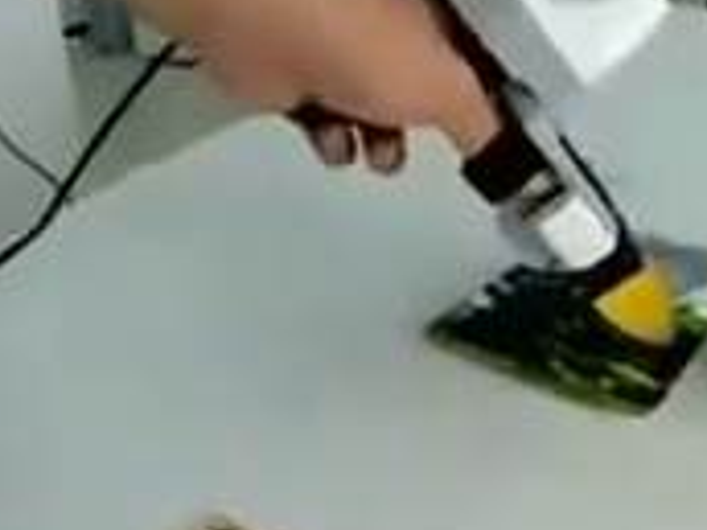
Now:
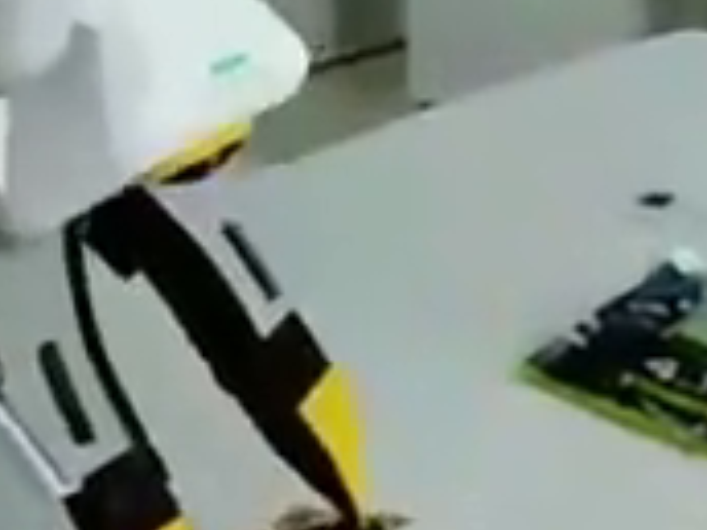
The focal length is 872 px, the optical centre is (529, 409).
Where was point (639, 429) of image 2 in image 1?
[545, 387]
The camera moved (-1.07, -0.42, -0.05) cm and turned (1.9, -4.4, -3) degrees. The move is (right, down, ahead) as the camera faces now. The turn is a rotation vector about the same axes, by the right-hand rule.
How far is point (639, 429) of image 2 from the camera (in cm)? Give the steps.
Same point in image 1: (545, 387)
Lens distortion: small
Without the rotation = (545, 387) rotated by (-1.9, 4.4, 3) degrees = (613, 419)
Shift in x = 613 − 639 = -26 px
Pixels from centre = 613 − 529 = 84 px
Depth = (focal length × move right − pixels from centre × move ahead) / shift = (872 × (-1.07) − 84 × (-0.05)) / (-26) = (-933.04 − (-4.2)) / (-26) = -928.84 / (-26) = 35.7 cm
